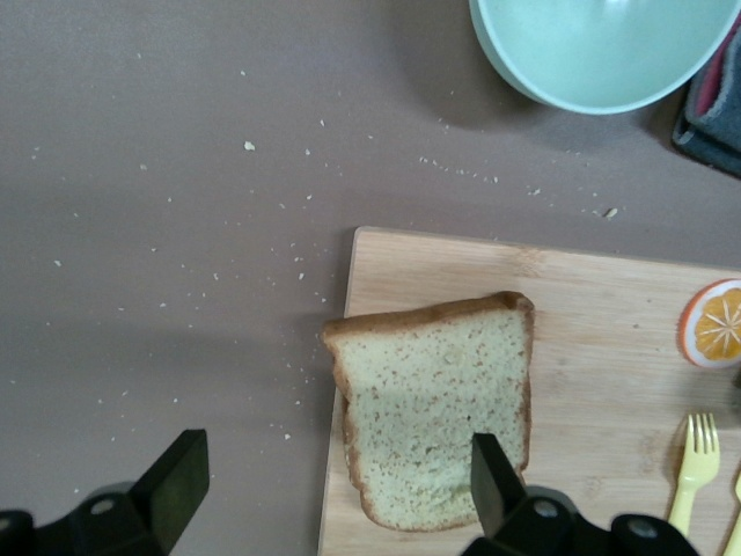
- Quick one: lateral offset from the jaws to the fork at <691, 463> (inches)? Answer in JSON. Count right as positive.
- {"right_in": 8.6}
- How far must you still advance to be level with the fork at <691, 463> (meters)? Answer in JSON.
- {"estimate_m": 0.115}
